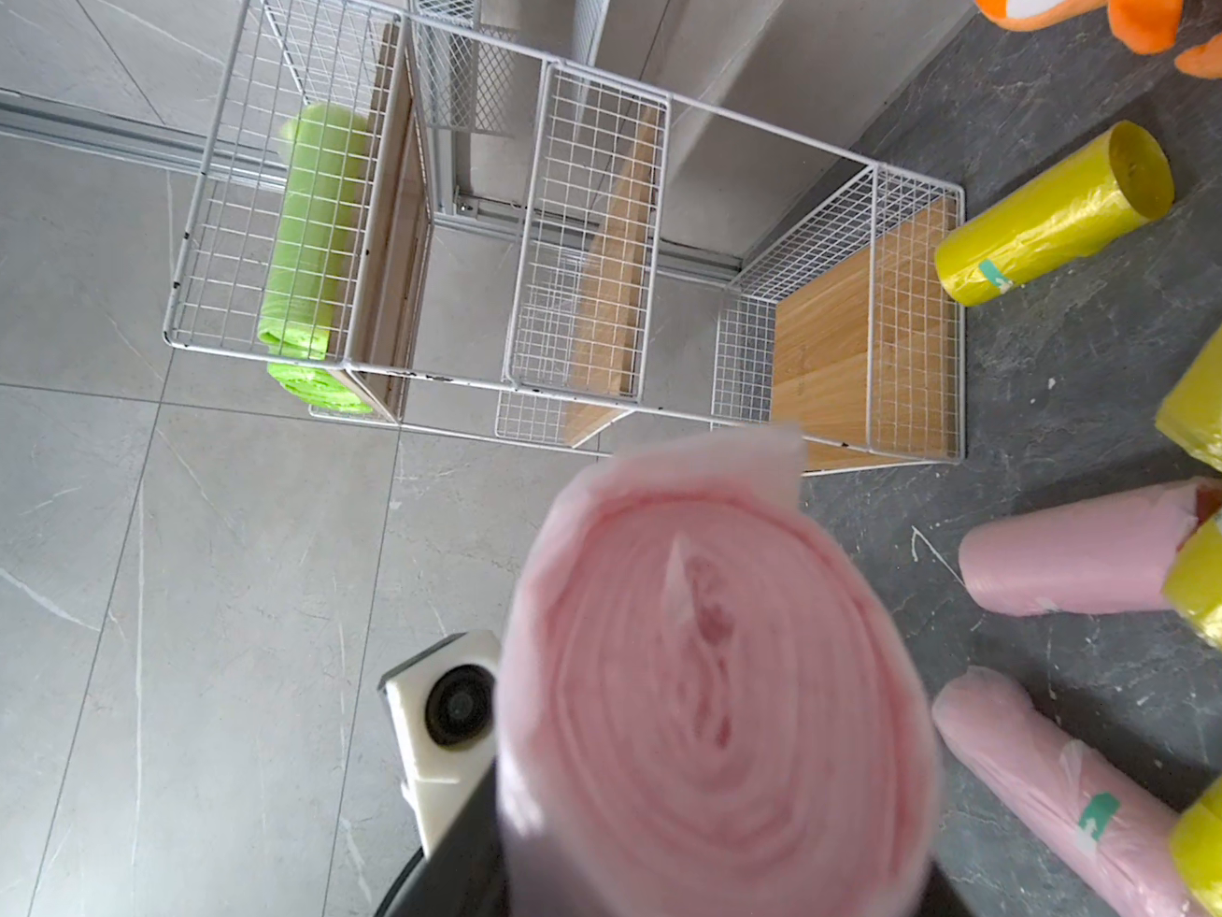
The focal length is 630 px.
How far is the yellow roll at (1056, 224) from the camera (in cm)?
34.3
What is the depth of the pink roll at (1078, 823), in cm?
29.4
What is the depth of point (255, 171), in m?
0.775
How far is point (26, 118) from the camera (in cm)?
70.7
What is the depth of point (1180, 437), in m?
0.269
